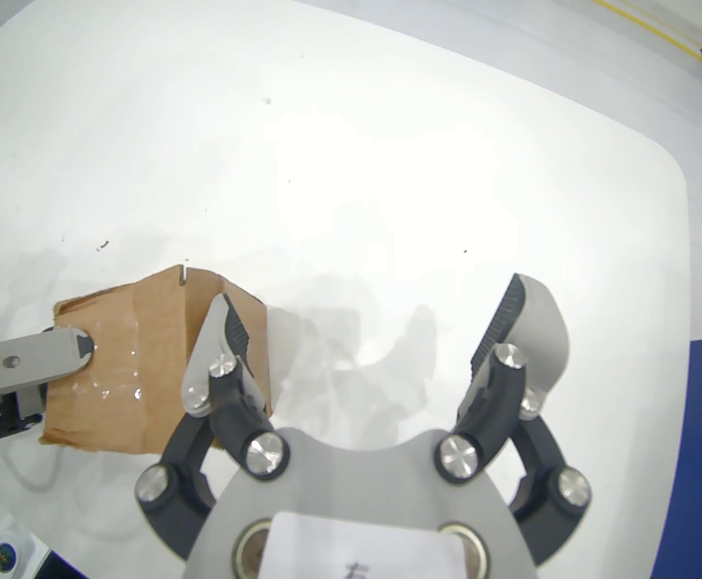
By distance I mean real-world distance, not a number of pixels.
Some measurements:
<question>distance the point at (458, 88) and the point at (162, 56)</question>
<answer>about 35.3 centimetres</answer>
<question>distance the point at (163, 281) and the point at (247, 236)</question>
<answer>about 10.7 centimetres</answer>
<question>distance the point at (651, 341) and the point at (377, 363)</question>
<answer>about 24.1 centimetres</answer>
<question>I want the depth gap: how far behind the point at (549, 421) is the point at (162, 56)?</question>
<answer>about 9.3 centimetres</answer>
